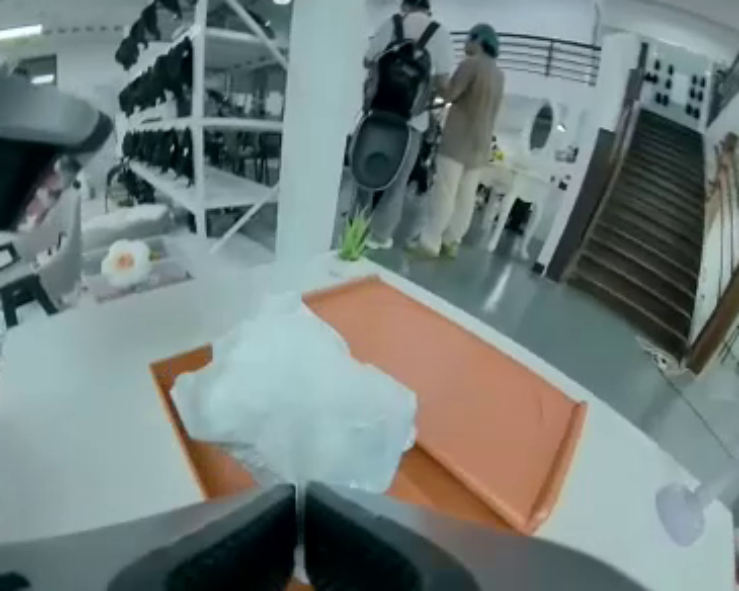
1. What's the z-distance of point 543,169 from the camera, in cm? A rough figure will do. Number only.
262
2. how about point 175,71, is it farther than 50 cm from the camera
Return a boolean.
true
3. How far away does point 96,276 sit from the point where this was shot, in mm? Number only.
1379
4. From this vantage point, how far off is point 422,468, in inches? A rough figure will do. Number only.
7
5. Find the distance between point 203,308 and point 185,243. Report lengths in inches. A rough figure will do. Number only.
75
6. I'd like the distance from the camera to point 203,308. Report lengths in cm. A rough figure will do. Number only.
35
